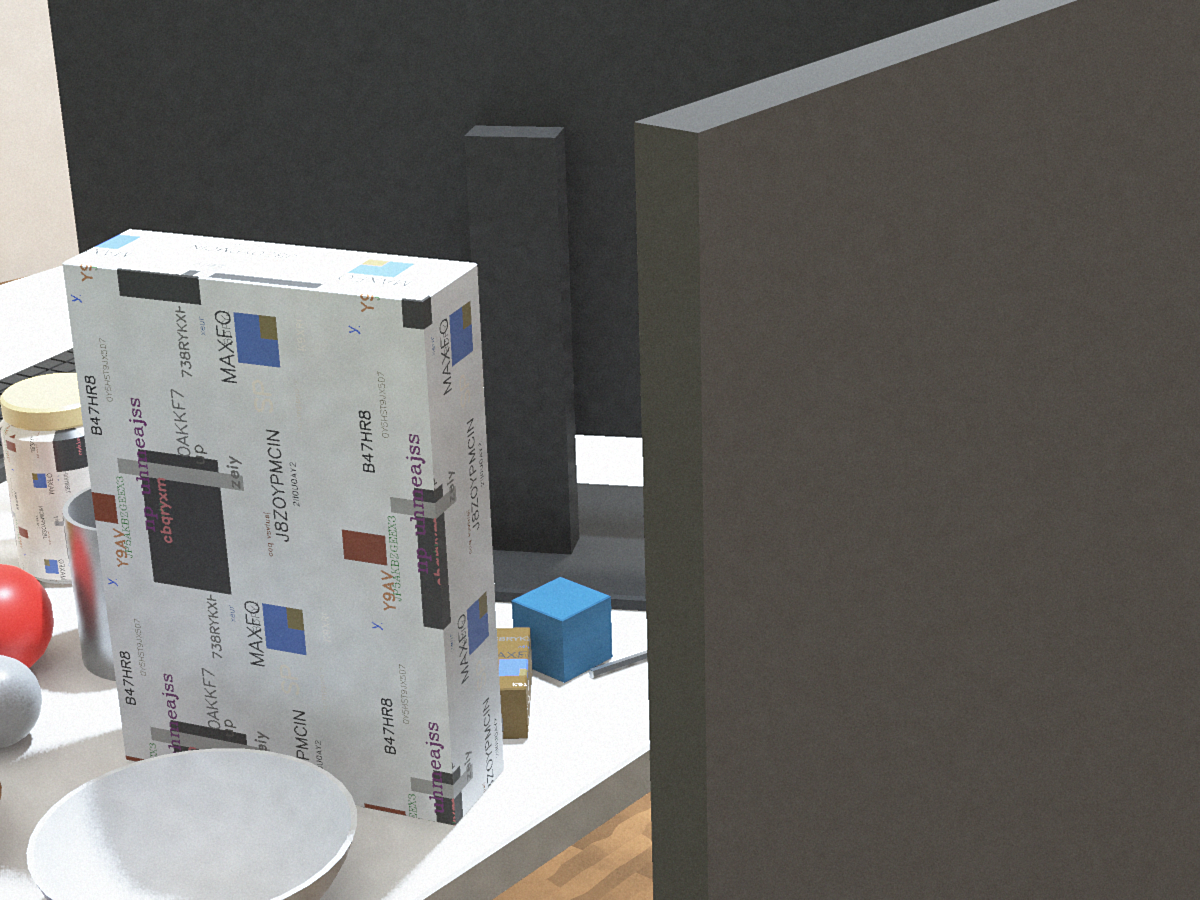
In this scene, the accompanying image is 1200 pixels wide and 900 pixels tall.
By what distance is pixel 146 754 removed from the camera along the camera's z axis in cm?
118.6

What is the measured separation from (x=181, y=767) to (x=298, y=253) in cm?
26.3

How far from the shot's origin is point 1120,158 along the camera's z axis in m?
0.722

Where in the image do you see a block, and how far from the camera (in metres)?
[565, 627], 1.248 metres

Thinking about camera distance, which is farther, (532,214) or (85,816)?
(532,214)

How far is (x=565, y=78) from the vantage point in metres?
1.306

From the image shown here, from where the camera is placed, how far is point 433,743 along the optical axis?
1.108 metres

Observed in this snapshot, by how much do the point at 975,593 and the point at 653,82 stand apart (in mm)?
648

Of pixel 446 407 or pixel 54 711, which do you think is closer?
pixel 446 407

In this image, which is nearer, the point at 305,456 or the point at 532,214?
the point at 305,456

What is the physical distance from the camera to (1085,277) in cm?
72.2

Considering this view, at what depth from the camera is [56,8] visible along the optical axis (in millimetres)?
1353

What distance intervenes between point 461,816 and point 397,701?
72mm

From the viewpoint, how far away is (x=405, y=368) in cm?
103.2

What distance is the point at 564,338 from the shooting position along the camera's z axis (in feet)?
4.413

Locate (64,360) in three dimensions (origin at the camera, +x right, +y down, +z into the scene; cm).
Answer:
(-42.3, -7.1, 174.2)

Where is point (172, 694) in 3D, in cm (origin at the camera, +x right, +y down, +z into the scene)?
(-22.6, 12.9, 116.3)

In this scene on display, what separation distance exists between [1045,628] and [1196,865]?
0.740 ft
